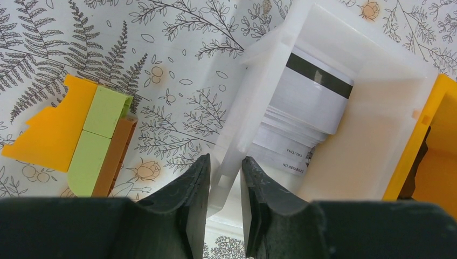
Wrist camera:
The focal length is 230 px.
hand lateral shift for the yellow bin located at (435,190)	Right: 21 centimeters.
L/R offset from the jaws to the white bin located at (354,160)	Right: 10 centimeters.
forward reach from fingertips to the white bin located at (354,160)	2 centimeters.
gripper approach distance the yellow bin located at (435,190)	2 centimeters.
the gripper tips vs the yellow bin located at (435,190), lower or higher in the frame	Higher.
